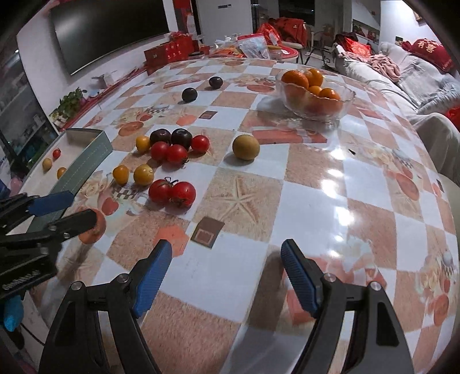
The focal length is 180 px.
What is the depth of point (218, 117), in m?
0.232
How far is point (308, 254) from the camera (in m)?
0.119
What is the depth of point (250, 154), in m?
0.167
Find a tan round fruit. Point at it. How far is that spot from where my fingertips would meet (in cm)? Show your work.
Where the fingertips would meet: pixel (227, 245), depth ≈ 12.9 cm
Tan round fruit: pixel (246, 147), depth ≈ 16.4 cm
Forward = object depth - fingertip depth = 16.4 - 12.9 = 3.5 cm
Right of the fingertips ≈ 1.9 cm
Down from the fingertips ≈ -8.4 cm
Straight-line distance = √(forward² + right² + down²) = √(3.5² + 1.9² + (-8.4)²) = 9.3 cm
